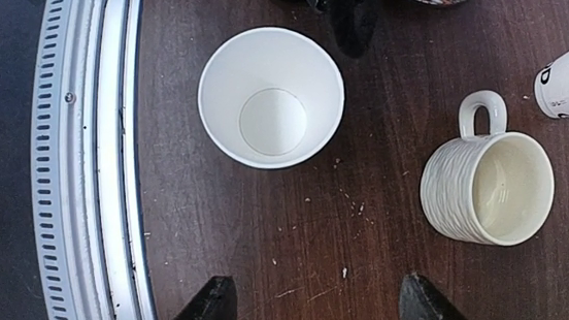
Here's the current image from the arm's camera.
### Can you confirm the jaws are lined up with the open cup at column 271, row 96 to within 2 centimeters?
no

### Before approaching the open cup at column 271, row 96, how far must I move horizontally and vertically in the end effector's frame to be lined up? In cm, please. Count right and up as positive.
[-3.9, -2.9]

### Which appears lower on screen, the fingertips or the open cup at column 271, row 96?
the fingertips

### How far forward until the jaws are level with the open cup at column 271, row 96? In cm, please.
22.9

